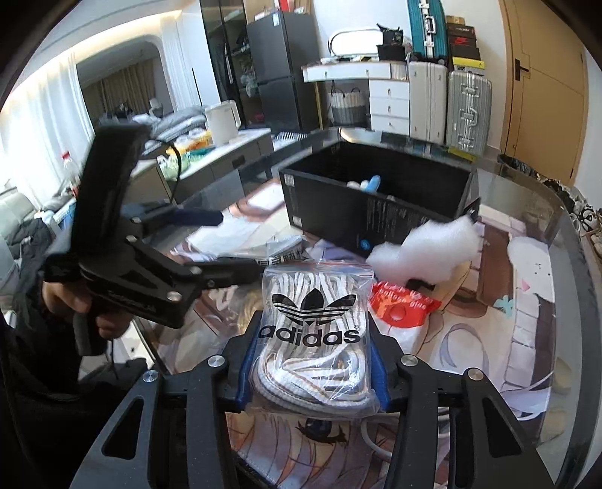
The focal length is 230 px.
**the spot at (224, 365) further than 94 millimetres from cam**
Nope

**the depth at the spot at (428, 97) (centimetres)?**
Approximately 124.9 centimetres.

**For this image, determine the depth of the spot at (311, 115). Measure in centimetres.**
The spot at (311, 115) sits about 205.5 centimetres away.

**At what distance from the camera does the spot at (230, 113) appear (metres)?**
That's 0.952 metres.

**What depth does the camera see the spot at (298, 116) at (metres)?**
Roughly 1.985 metres.

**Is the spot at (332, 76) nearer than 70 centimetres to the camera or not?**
Nope

